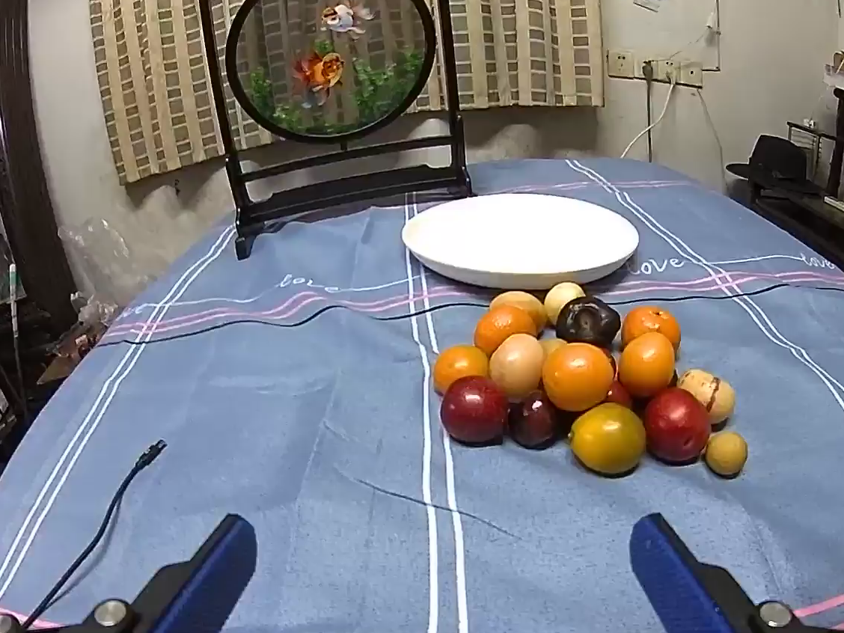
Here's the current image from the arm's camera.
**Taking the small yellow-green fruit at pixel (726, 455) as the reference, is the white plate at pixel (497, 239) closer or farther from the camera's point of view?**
farther

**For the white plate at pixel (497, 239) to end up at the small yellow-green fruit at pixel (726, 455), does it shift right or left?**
right

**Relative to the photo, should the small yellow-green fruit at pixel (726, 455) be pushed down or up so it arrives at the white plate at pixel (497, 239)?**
up

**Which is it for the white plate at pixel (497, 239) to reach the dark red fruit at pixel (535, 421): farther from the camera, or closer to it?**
closer

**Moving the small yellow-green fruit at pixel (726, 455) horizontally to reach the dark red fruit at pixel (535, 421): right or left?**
left

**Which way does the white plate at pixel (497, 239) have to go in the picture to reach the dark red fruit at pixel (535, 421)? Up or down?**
down

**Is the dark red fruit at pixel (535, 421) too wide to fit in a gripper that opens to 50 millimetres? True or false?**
false

